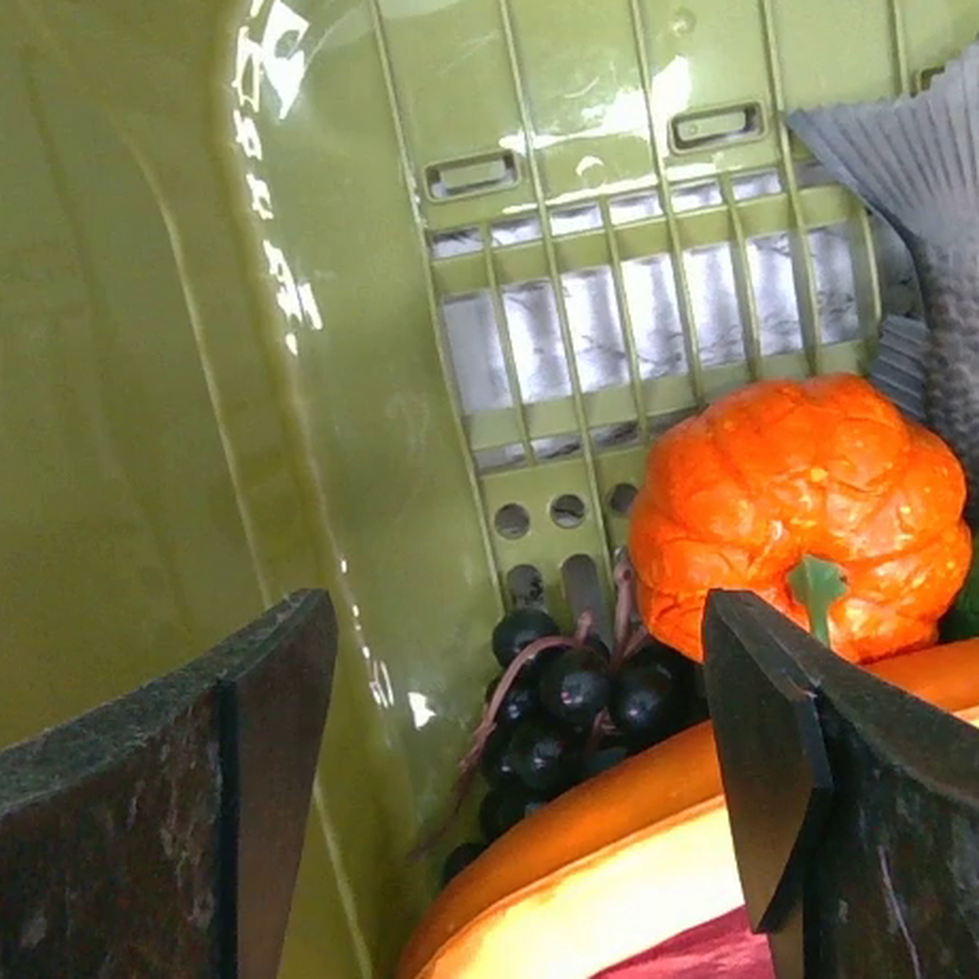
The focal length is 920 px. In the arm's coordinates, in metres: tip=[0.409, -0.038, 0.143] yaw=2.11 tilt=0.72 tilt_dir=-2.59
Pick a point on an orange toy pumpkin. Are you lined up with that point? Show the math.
Orange toy pumpkin: at (797, 474)
Going straight down, the gripper lands at: (537, 499)
Error right in the image ≈ 0.057 m
Error up in the image ≈ 0.015 m
Image right, in the arm's axes = (cos(yaw), sin(yaw)) = (cos(2.11), sin(2.11)) = (-0.513, 0.858)
Image up, in the arm's axes = (-sin(yaw), cos(yaw)) = (-0.858, -0.513)
Move = error right × image right + error up × image up = 0.057 × (-0.513, 0.858) + 0.015 × (-0.858, -0.513) = (-0.042, 0.041) m
Target = tip + move = (0.409, -0.038) + (-0.042, 0.041) = (0.367, 0.003) m
Distance to move = √((-0.042)² + 0.041²) = 0.059 m
Lined up (within 0.02 m)? 0.059 ≥ 0.02, so no
